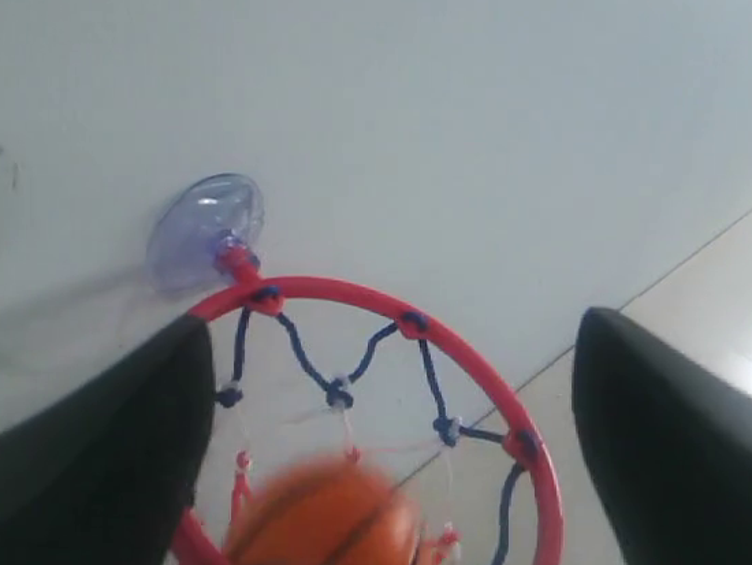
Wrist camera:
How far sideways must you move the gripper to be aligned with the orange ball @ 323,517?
left 0.7 inches
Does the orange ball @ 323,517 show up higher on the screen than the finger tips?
no
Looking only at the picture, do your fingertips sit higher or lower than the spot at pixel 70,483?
higher
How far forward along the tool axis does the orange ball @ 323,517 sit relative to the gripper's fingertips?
0.7 inches
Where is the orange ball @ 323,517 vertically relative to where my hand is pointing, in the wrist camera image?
down 1.8 inches
